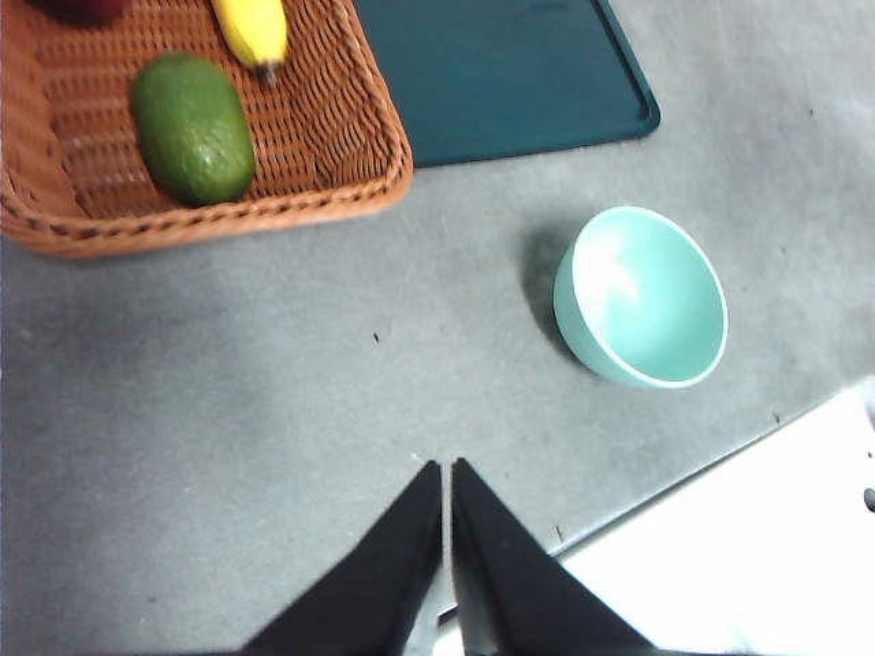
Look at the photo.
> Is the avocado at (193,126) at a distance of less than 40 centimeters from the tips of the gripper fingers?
Yes.
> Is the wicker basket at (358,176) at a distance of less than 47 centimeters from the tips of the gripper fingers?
Yes.
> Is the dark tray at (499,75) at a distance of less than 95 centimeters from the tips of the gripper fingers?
Yes.
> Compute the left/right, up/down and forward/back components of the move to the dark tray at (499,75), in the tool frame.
Right: 3.8 centimeters, up: 8.6 centimeters, forward: 40.4 centimeters.
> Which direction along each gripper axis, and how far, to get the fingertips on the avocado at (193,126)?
Left: 12.0 centimeters, up: 5.8 centimeters, forward: 20.1 centimeters.
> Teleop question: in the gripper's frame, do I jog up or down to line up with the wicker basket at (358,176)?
Up.
